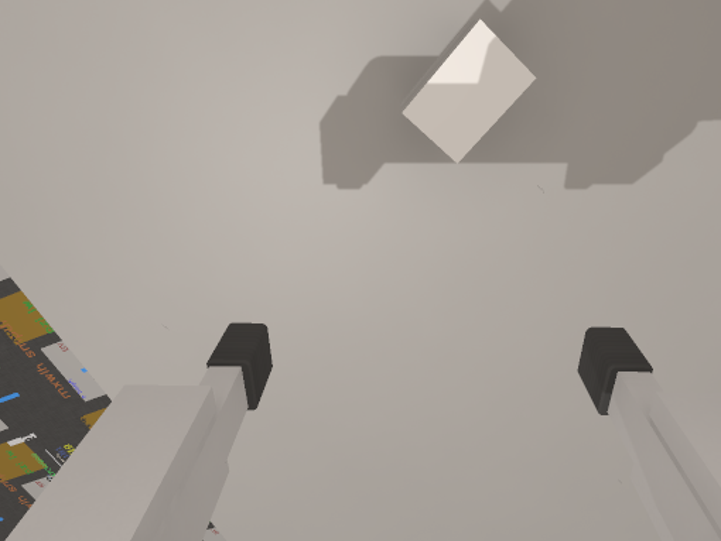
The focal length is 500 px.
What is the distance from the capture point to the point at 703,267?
0.714ft

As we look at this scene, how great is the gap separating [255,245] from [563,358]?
0.516 feet

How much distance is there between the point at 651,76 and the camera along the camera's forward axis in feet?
0.613

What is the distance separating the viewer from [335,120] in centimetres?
20.2

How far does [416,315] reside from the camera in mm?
237

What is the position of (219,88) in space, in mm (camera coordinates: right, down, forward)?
(-53, -70, 200)

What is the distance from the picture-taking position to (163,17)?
0.191 meters

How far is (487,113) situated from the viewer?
0.169 meters

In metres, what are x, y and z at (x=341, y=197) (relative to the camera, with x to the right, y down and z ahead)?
(-0.008, -0.031, 0.215)

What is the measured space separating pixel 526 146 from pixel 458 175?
2.9 cm

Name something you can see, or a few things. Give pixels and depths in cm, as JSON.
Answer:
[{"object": "block", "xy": [465, 89], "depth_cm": 16.6}]

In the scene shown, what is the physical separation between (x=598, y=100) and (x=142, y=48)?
0.174 m

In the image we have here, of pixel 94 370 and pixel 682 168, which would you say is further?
pixel 94 370

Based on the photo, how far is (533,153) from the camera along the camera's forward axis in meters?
0.202

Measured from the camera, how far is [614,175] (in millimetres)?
203

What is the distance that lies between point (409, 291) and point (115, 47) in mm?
151
